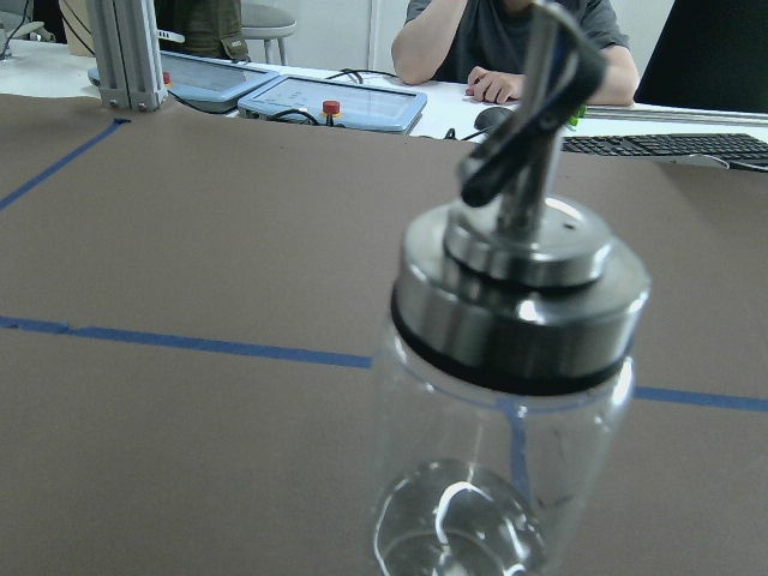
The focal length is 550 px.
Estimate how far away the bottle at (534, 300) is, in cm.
10.9
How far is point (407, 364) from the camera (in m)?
0.121
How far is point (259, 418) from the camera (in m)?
0.285
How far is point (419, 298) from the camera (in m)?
0.112
